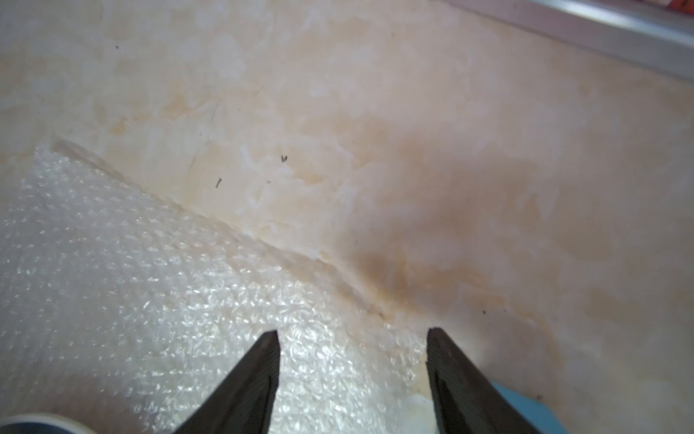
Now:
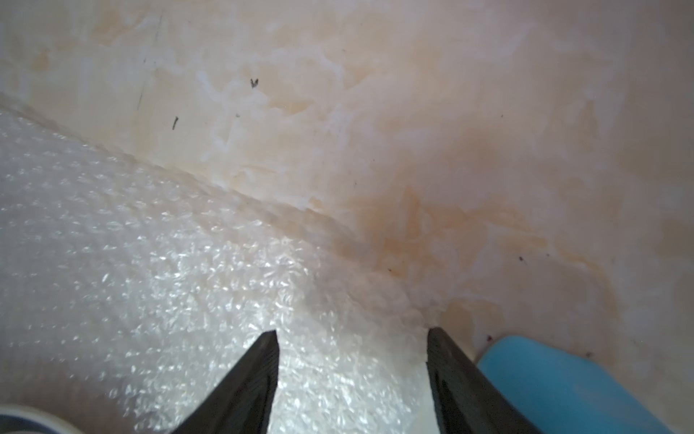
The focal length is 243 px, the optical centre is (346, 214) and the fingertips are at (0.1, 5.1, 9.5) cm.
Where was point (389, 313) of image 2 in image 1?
[378, 351]
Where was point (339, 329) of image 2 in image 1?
[337, 361]
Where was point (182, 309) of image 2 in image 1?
[206, 336]
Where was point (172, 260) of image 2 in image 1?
[204, 294]
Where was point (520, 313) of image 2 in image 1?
[484, 357]
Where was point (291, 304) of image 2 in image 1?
[299, 338]
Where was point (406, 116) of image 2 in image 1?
[398, 194]
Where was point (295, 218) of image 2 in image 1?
[307, 266]
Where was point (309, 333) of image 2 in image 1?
[312, 364]
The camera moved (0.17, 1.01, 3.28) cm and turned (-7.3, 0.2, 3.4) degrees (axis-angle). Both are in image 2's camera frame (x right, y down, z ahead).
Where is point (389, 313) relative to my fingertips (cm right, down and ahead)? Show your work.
In image 1: (378, 351)
Lens distortion: small
Corrected for the turn = (378, 351) rotated by (7.3, -0.2, -3.4) degrees = (382, 311)
Parallax in x = 382 − 389 = -7 px, too small to triangulate
Depth ≈ 11.2 cm
Right of the camera ≈ 2.0 cm
Down from the camera ≈ 4.3 cm
Offset = (right, down, depth) − fingertips = (2.0, 4.3, 11.2) − (0.1, 5.1, 9.5) = (1.9, -0.8, 1.7) cm
Between the fingers? no
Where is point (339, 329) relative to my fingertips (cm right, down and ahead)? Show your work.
In image 1: (337, 361)
Lens distortion: small
Corrected for the turn = (337, 361) rotated by (7.3, -0.2, -3.4) degrees = (344, 322)
Parallax in y = 322 − 329 = -7 px, too small to triangulate
Depth ≈ 11.5 cm
Right of the camera ≈ -0.3 cm
Down from the camera ≈ 5.1 cm
Offset = (right, down, depth) − fingertips = (-0.3, 5.1, 11.5) − (0.1, 5.1, 9.5) = (-0.4, 0.0, 2.0) cm
Between the fingers? no
